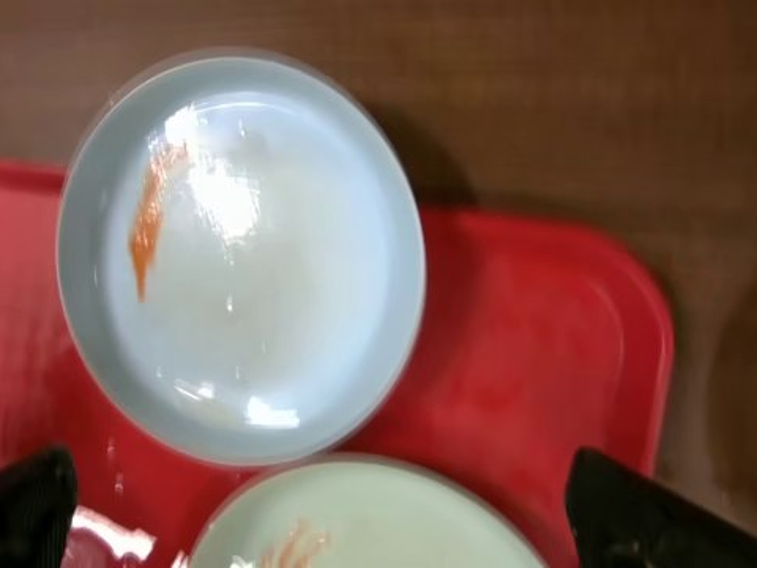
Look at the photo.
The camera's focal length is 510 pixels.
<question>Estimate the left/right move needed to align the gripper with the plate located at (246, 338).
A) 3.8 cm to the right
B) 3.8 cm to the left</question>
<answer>B)</answer>
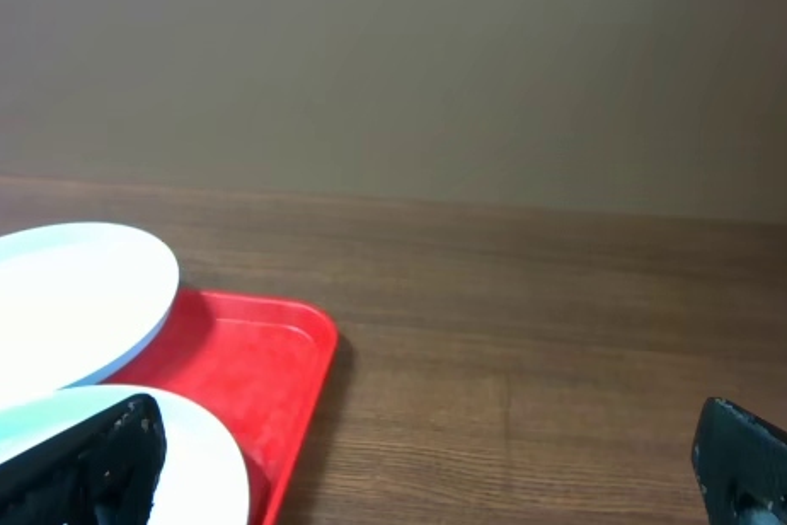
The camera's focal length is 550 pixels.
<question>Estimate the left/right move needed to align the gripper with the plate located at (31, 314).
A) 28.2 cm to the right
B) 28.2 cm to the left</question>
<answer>B)</answer>
